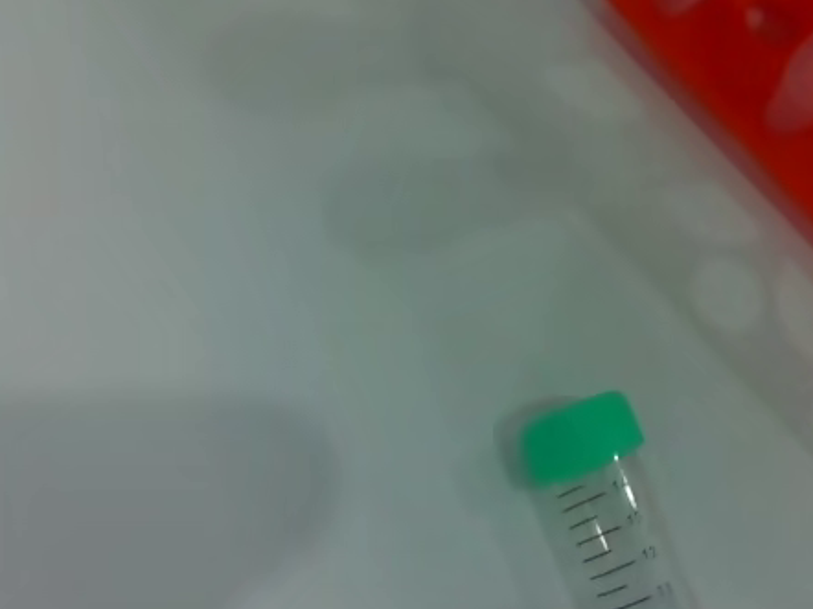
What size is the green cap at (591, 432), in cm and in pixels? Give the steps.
True size ≈ 2.0 cm
Edge pixels: (524, 460), (635, 415)
Size in pixels = sqrt((635 - 524)^2 + (460 - 415)^2) = 120 px
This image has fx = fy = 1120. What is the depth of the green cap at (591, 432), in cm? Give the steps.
Depth = focal length * true size / size in pixels = 1120 * 2.0 / 120 = 18.7 cm
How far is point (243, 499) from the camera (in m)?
0.178
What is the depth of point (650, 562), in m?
0.184
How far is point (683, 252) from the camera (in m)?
0.222
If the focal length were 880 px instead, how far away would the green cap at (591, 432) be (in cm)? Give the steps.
Depth = focal length * true size / size in pixels = 880 * 2.0 / 120 = 14.7 cm
